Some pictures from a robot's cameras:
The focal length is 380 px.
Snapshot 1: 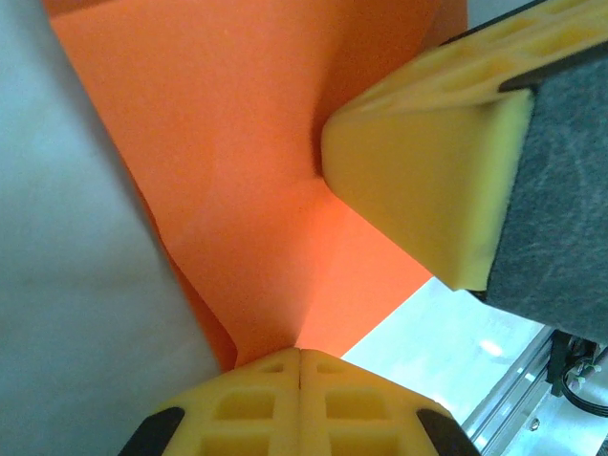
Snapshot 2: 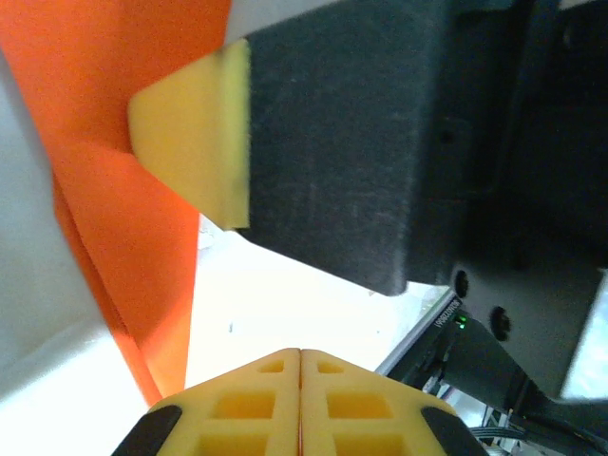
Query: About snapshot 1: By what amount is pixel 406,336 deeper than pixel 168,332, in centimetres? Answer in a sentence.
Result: The additional distance from the camera to pixel 406,336, beyond pixel 168,332, is 5.8 centimeters.
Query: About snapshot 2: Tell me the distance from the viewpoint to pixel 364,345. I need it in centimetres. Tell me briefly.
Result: The scene depth at pixel 364,345 is 22.3 centimeters.
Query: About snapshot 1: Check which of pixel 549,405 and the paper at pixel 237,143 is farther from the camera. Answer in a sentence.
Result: Checking pixel 549,405 against the paper at pixel 237,143, the farther from the camera turns out to be pixel 549,405.
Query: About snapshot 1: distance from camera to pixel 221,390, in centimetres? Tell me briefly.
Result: The depth of pixel 221,390 is 7.0 centimeters.
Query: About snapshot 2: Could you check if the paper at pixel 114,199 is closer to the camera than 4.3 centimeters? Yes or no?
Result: no
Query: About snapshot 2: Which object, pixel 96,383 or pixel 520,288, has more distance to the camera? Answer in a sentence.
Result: Between pixel 96,383 and pixel 520,288, the greater distance from the camera belongs to pixel 96,383.
